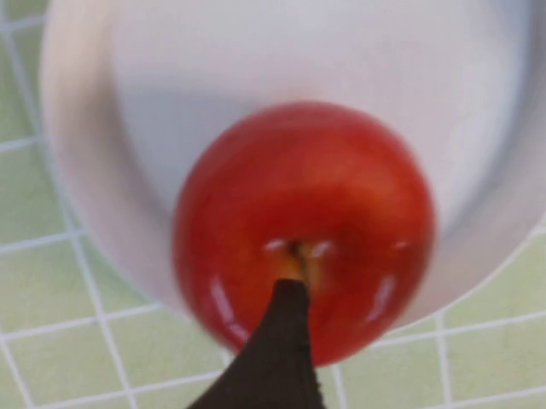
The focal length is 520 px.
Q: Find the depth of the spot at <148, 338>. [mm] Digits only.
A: 235
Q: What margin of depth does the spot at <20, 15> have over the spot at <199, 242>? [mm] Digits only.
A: 34
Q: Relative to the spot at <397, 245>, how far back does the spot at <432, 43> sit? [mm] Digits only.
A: 34
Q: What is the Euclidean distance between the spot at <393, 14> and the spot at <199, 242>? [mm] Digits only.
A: 106
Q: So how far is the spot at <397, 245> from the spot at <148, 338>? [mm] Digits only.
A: 132
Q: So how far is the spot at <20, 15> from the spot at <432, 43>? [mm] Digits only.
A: 150
